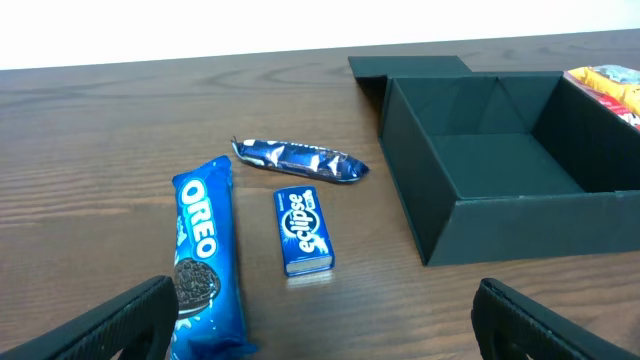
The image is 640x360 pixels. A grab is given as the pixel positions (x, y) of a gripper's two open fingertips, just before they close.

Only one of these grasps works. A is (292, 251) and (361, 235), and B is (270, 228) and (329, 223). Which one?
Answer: B

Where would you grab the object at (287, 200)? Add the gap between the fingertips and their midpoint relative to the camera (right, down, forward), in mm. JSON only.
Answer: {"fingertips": [[266, 238], [335, 227]], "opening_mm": 60, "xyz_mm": [-18, 46, 281]}

